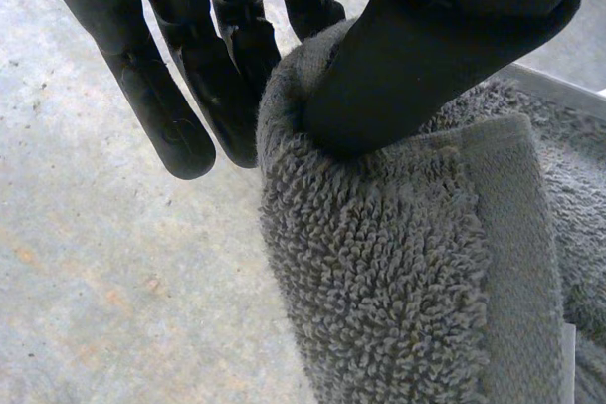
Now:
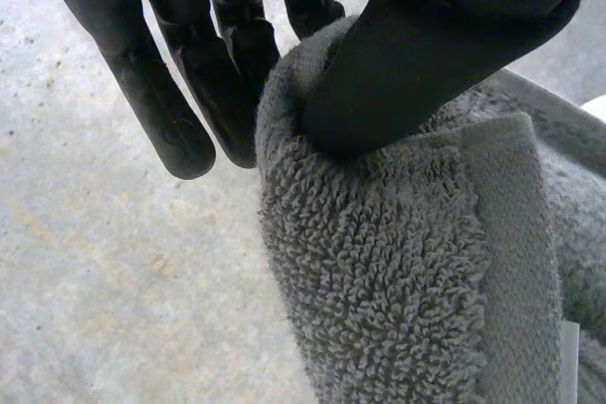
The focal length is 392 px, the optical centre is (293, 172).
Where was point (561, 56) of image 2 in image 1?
[543, 59]
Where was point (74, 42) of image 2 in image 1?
[59, 63]
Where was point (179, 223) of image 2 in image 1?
[171, 241]
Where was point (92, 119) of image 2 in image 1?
[79, 140]
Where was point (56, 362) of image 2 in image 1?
[49, 390]
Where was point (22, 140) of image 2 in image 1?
[9, 164]
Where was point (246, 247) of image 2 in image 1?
[239, 262]
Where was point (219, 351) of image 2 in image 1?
[216, 369]
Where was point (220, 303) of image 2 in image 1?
[215, 321]
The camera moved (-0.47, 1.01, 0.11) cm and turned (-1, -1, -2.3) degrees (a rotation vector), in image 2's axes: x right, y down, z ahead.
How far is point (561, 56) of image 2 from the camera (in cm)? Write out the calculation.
Same point in image 1: (543, 59)
Lens distortion: small
With the camera's turn undone = (543, 59) rotated by (1, 1, 2.3) degrees = (559, 61)
Parallax in y = 61 - 56 = 5 px, too small to triangulate
Depth: about 93.8 cm
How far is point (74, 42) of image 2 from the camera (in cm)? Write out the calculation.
Same point in image 1: (59, 63)
Lens distortion: small
With the camera's turn undone = (59, 63) rotated by (1, 1, 2.3) degrees = (72, 48)
Parallax in y = 48 - 42 = 6 px, too small to triangulate
Depth: about 69.2 cm
